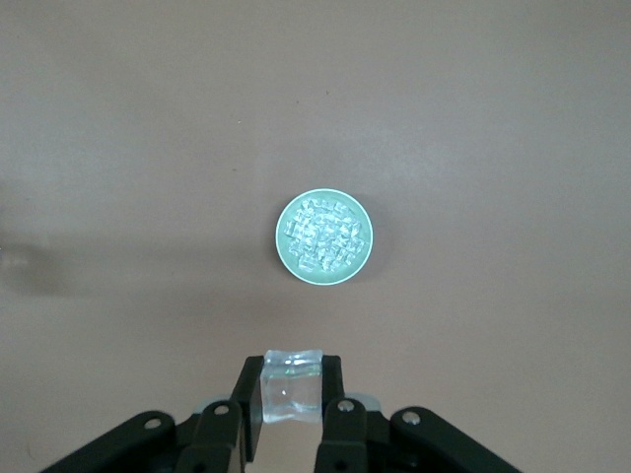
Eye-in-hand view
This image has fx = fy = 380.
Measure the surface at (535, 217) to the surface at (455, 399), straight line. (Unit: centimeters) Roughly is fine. approx. 31 centimeters
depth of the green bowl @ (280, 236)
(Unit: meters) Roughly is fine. approx. 0.54 meters
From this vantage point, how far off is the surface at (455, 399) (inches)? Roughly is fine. approx. 24 inches
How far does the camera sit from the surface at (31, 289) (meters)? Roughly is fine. approx. 0.60 meters
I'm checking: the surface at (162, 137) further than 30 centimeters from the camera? yes
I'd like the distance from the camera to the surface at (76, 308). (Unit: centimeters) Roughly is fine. approx. 60 centimeters
